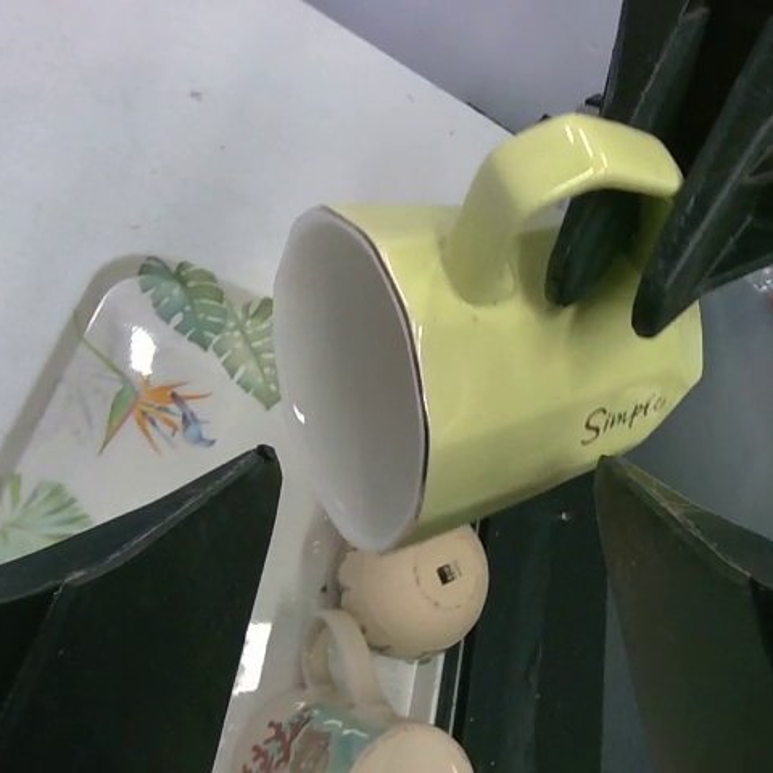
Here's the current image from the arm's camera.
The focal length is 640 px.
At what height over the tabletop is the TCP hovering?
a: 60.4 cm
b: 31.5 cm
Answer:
b
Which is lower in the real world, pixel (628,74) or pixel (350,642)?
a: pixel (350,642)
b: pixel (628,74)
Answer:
a
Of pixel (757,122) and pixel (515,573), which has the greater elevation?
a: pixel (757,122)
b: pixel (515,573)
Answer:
a
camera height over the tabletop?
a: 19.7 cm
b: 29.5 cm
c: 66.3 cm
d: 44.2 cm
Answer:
d
